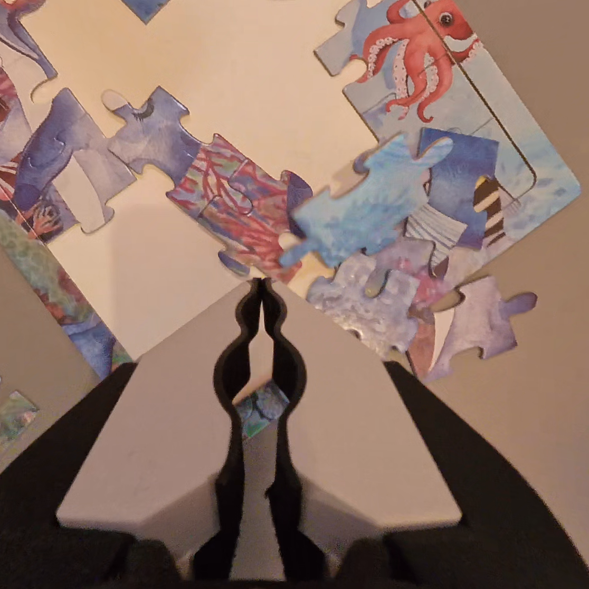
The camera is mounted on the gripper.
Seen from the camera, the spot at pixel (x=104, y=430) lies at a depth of 7.3 centimetres.
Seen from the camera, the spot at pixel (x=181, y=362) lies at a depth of 9.2 centimetres.
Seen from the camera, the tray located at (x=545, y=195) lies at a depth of 19.9 centimetres.
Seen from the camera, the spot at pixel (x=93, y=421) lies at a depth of 7.5 centimetres.
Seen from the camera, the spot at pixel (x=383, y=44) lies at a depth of 19.4 centimetres.
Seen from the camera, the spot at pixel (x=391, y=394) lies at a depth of 8.8 centimetres.
